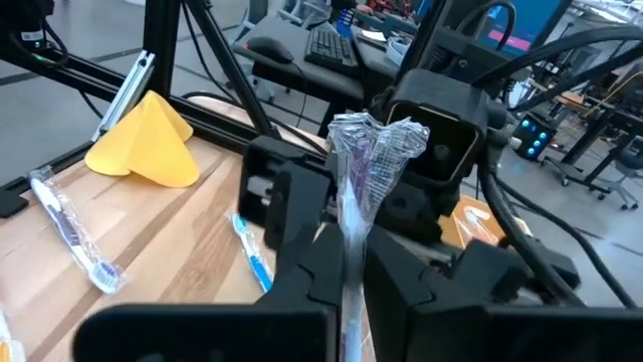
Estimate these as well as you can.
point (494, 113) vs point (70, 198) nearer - Point (494, 113)
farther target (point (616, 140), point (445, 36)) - Point (616, 140)
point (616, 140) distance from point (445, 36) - 5302 millimeters
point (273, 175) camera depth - 190 millimeters
